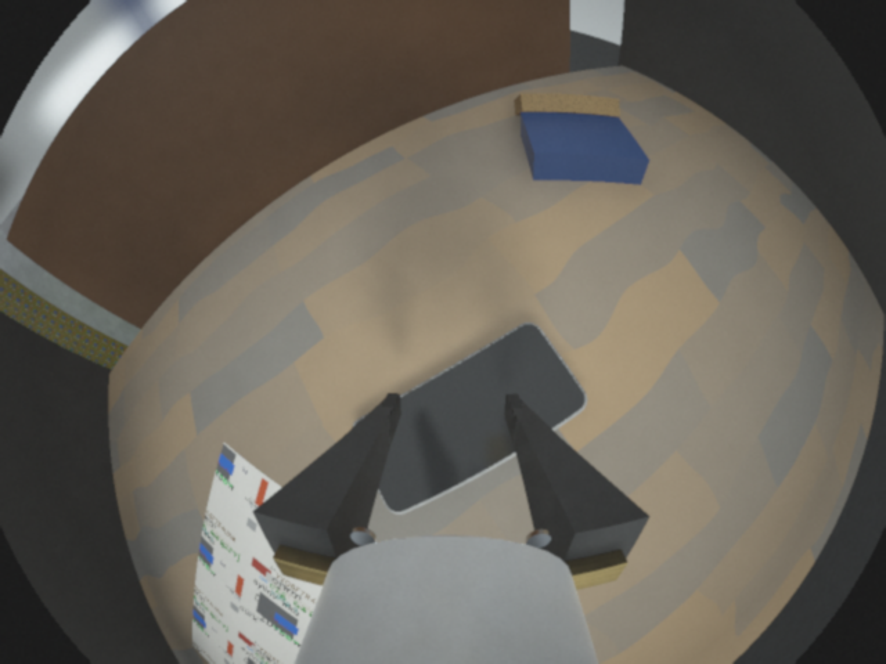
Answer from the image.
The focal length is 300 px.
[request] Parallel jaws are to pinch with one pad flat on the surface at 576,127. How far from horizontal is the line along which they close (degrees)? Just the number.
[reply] 90
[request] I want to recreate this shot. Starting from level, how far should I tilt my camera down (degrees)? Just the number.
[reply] 65
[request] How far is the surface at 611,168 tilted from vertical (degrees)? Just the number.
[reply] 0
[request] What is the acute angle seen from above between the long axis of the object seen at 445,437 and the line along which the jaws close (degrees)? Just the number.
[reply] 30
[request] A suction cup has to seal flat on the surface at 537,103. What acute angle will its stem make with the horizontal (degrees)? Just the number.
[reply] 30
